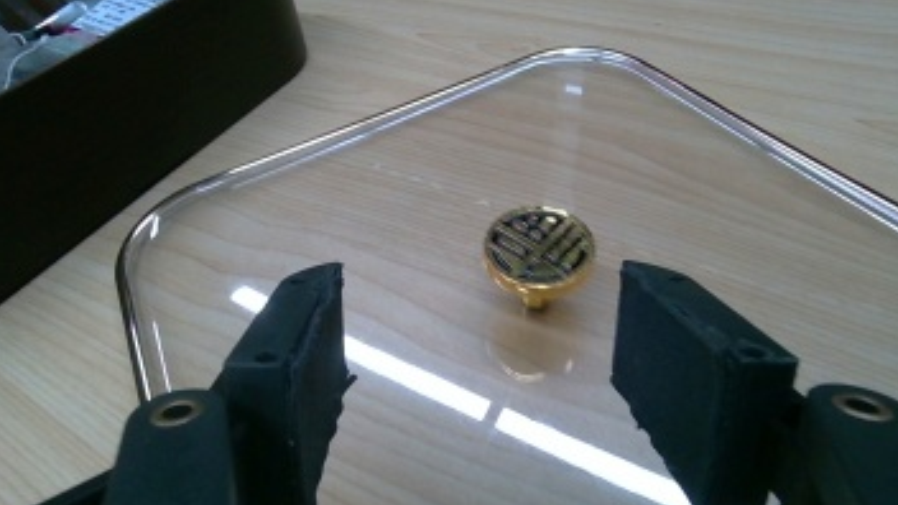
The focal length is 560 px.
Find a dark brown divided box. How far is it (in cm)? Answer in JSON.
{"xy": [14, 179], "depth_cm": 19.8}
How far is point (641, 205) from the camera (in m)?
0.212
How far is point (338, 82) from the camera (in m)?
0.293
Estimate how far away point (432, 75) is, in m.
0.289
